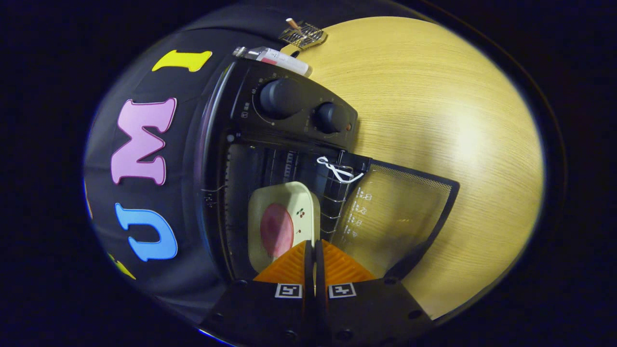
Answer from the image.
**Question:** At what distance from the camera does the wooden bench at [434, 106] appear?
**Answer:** 14.2 cm

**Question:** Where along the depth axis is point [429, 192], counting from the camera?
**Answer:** 15.9 cm

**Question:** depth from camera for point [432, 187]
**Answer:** 15.7 cm

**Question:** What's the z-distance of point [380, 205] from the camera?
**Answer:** 20.7 cm

